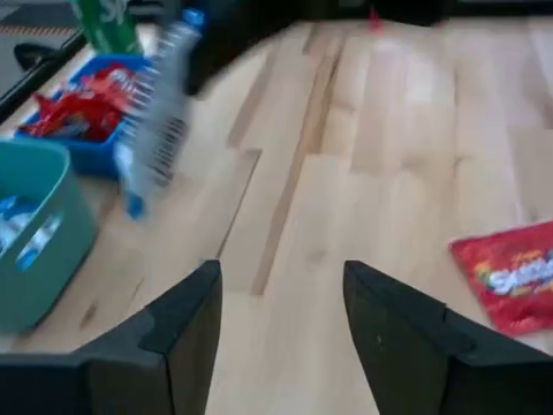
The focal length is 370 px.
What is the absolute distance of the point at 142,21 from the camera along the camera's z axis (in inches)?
23.73

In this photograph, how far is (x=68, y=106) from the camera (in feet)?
1.12

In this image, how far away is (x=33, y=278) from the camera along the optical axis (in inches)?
9.76

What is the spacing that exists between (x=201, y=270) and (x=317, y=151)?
28.3 cm

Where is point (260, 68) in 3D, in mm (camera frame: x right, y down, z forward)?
(-21, -176, 474)

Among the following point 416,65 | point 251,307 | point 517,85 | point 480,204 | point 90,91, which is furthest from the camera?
point 416,65

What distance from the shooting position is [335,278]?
27.6 cm

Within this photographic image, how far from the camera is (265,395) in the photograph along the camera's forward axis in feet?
0.75

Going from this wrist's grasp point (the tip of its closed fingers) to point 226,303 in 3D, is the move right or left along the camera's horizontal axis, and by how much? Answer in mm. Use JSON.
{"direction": "left", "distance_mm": 39}

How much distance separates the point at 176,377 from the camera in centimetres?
6.3

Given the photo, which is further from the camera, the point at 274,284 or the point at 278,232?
the point at 278,232

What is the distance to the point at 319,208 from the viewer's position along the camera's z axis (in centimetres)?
32.0

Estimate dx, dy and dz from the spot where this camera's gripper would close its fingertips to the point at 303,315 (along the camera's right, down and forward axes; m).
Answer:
(0.016, 0.055, 0.150)

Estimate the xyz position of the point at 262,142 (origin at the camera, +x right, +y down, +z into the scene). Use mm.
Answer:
(-15, -67, 383)

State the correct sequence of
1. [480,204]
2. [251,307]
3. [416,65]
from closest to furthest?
1. [251,307]
2. [480,204]
3. [416,65]

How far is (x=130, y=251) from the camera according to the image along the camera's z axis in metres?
0.31

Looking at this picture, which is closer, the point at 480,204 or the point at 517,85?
the point at 480,204

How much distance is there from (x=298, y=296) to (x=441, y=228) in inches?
4.85

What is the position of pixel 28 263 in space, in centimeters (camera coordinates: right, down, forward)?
(-17.1, 3.8, 24.3)

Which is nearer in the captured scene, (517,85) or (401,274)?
(401,274)

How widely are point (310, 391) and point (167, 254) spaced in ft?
0.50

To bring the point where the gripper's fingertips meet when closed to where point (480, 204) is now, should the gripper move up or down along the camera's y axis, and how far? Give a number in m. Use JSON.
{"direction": "up", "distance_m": 0.022}

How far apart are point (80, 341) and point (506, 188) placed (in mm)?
352

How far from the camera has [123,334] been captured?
0.06 meters

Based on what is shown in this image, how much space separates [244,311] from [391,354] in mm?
196

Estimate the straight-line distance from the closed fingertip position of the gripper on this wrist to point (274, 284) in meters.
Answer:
0.17

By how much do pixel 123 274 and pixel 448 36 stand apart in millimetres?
465
